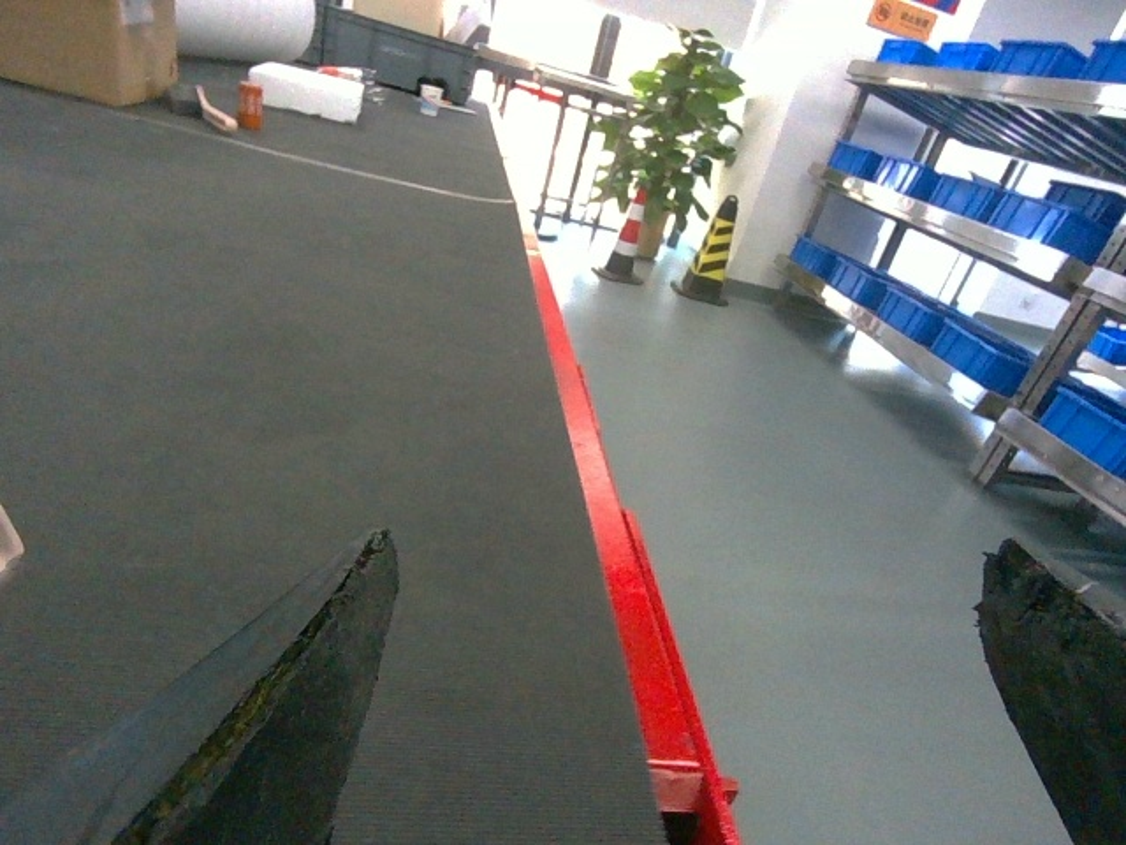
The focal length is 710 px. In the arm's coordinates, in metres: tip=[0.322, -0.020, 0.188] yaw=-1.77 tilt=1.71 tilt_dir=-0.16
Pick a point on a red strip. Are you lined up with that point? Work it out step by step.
Red strip: at (607, 511)
Where the gripper would land if lowered straight down: below the image
Error right in the image ≈ 0.059 m
Error up in the image ≈ 0.396 m
Image right, in the arm's axes = (cos(yaw), sin(yaw)) = (cos(-1.77), sin(-1.77)) = (-0.198, -0.980)
Image up, in the arm's axes = (-sin(yaw), cos(yaw)) = (0.980, -0.198)
Move = error right × image right + error up × image up = 0.059 × (-0.198, -0.980) + 0.396 × (0.980, -0.198) = (0.376, -0.136) m
New position = tip + move = (0.322, -0.020) + (0.376, -0.136) = (0.698, -0.156) m
Distance to move = √(0.376² + (-0.136)²) = 0.400 m
Lined up (within 0.02 m)? 0.400 ≥ 0.02, so no
